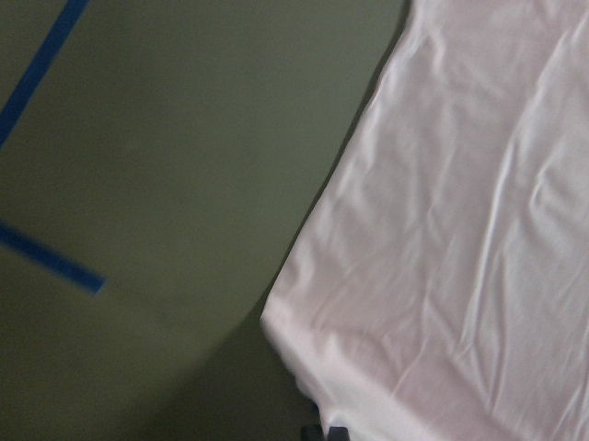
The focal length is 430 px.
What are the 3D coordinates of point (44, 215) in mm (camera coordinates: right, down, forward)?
(-147, -4, 251)

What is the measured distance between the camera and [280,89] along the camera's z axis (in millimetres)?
266

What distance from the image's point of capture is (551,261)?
289mm

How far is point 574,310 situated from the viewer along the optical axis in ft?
0.958

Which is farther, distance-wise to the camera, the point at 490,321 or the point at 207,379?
the point at 490,321

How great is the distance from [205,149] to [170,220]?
48 mm

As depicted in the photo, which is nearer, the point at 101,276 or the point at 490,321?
the point at 101,276

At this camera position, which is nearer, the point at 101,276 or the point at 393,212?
the point at 101,276

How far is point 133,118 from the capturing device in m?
0.256

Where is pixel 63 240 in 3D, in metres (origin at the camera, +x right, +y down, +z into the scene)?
(-0.136, 0.010, 0.252)

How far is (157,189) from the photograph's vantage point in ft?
0.848

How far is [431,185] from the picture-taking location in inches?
10.99

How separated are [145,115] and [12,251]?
111 millimetres

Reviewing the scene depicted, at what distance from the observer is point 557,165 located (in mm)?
287

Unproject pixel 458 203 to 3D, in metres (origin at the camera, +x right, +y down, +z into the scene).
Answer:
(0.108, -0.013, 0.281)

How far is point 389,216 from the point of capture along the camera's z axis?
27.6 centimetres

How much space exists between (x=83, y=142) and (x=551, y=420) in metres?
0.353

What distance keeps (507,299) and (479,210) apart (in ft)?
0.206

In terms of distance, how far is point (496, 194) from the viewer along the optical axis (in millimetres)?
284

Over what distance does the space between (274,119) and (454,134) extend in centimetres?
11.8

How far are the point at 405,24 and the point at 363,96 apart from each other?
0.054m
